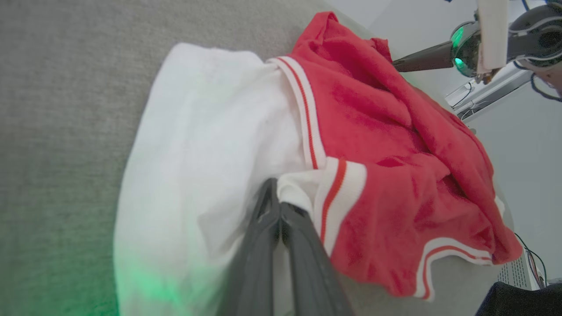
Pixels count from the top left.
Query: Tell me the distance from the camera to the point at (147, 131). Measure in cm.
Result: 7.9
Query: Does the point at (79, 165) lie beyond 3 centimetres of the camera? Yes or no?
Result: yes
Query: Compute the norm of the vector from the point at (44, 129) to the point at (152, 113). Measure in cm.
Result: 3.3
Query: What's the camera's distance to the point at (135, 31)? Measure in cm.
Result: 9.9
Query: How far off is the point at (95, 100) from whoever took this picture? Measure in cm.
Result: 7.8
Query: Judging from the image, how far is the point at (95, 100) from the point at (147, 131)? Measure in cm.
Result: 2.2
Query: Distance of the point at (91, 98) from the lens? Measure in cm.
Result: 7.8
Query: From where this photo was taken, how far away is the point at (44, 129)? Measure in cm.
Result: 6.7
